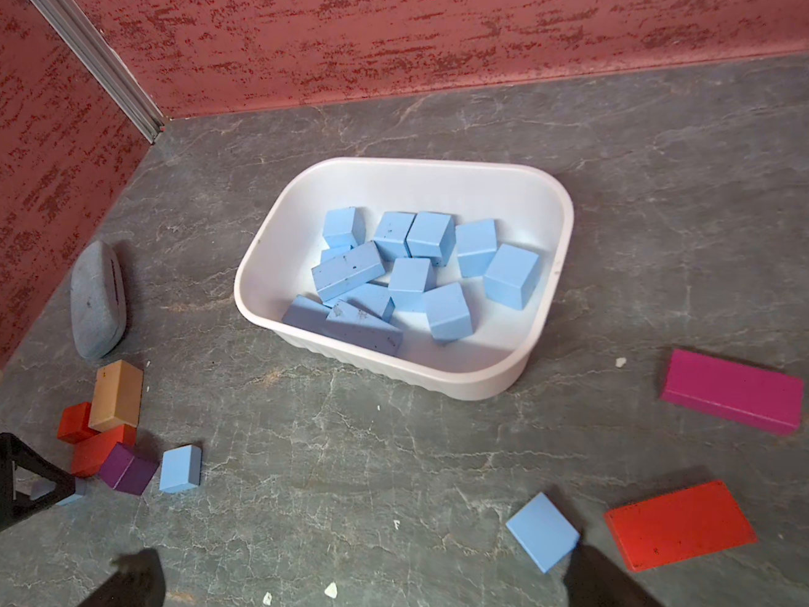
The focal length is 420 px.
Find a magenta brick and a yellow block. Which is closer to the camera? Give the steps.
Magenta brick: at (750, 395), depth ≈ 23.3 cm
Yellow block: at (118, 380), depth ≈ 39.6 cm
Depths: 23.3 < 39.6
Answer: magenta brick
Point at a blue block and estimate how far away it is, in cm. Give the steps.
Position in the image: (545, 534)
Edge pixels: (524, 548), (562, 515)
Size in the image = sqrt((562 - 524)^2 + (548 - 515)^2) = 50 px
Physical size ≈ 2.8 cm
Depth = focal length * physical size / size in the image = 420 * 2.8 / 50 = 23.5 cm
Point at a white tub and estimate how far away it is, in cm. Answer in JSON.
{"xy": [340, 187], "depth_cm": 39.1}
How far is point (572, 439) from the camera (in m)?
0.268
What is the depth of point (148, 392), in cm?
41.7
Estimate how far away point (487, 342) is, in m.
0.315
